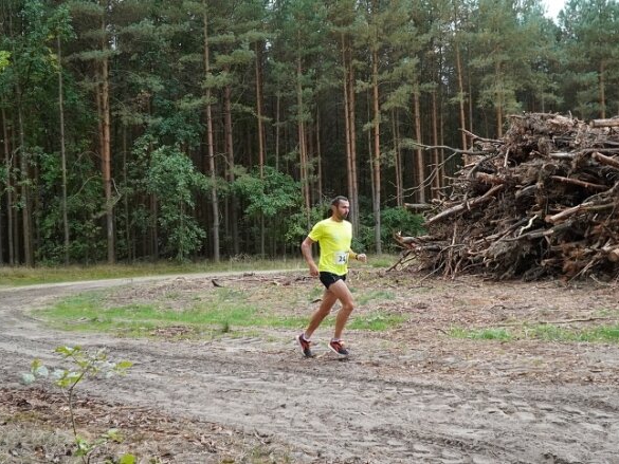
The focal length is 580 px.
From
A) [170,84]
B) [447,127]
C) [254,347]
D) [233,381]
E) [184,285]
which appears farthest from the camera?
[447,127]

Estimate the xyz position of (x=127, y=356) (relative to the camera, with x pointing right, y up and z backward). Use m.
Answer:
(-2.44, -1.68, -7.89)

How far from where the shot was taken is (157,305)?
14847 mm

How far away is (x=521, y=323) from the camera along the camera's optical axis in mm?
9200

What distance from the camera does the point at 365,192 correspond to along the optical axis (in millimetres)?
48338

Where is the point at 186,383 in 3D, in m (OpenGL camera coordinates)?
(-1.31, -1.62, -6.25)

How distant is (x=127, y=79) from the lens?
32.2 meters

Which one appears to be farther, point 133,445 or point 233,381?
point 233,381

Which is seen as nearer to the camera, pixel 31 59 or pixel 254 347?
pixel 254 347

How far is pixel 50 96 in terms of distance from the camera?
3145 centimetres

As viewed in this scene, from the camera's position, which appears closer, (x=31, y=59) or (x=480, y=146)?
(x=480, y=146)

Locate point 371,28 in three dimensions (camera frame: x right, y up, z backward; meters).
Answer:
(3.54, 11.53, -32.35)

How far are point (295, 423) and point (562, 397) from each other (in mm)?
2420

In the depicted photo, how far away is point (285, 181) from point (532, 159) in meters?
21.5

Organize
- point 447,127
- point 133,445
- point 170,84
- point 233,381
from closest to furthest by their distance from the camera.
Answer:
point 133,445 → point 233,381 → point 170,84 → point 447,127

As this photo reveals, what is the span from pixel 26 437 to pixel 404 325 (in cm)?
656

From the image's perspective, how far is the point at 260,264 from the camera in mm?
29125

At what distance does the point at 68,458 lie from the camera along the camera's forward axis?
3.98 metres

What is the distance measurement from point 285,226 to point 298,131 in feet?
22.0

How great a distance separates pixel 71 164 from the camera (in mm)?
33068

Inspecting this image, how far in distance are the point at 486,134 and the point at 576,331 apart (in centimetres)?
3878

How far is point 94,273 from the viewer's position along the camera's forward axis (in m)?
27.1

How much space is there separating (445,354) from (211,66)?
28.5m
